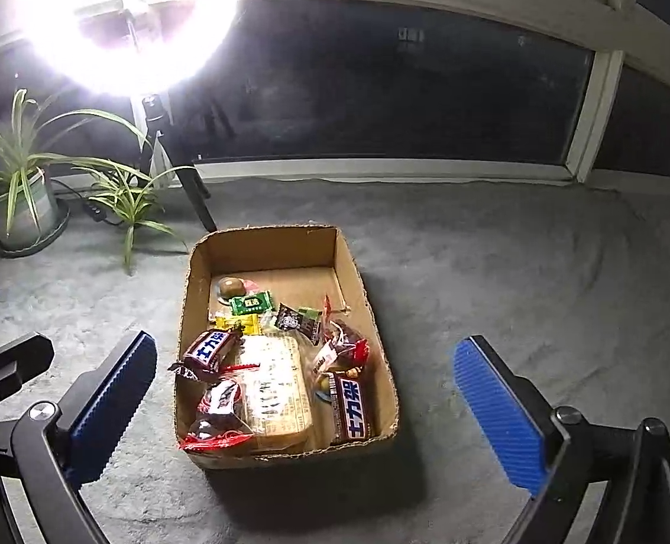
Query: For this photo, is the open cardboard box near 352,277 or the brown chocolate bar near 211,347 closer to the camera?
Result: brown chocolate bar
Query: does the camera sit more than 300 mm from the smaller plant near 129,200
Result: Yep
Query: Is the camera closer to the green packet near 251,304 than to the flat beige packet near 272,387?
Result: Nope
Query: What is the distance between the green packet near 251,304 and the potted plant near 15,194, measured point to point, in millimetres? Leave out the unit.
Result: 367
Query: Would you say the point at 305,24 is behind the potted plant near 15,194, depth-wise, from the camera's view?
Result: Yep
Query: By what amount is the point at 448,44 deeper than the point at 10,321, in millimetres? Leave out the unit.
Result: 169
